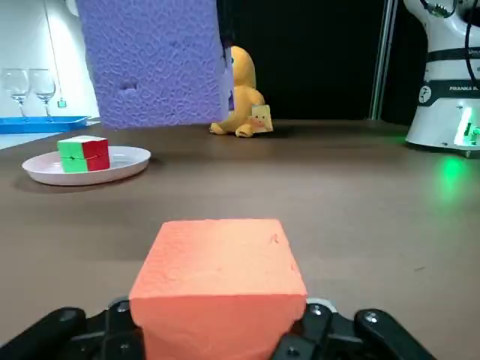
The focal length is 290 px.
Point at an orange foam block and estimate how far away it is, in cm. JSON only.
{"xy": [219, 292], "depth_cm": 9.3}
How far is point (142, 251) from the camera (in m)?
0.24
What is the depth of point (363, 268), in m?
0.22
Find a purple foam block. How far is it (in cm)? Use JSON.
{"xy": [160, 67], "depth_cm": 19.4}
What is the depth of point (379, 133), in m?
0.92
